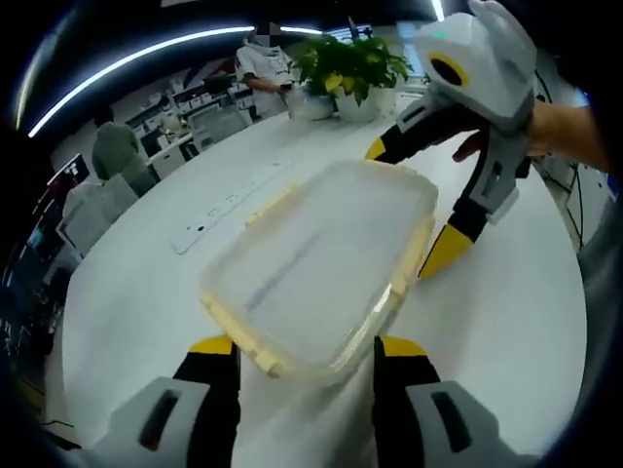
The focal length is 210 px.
How far is pixel (x=152, y=224) from me, looking through this camera? I'd say 37.9 cm.
What is the Euclidean distance between pixel (x=339, y=69) and pixel (x=349, y=409)? 65.2 cm
Tell me which of pixel (x=466, y=346) and pixel (x=339, y=69) sits nearer to the lens. Pixel (x=466, y=346) is nearer the lens.
distance camera pixel (x=190, y=243) About 28.0 cm.
Would pixel (x=262, y=364) be more than 5.7 cm from the camera in this shot? Yep.
Which has the larger distance to the camera, pixel (x=349, y=409) or pixel (x=445, y=185)? I think pixel (x=445, y=185).
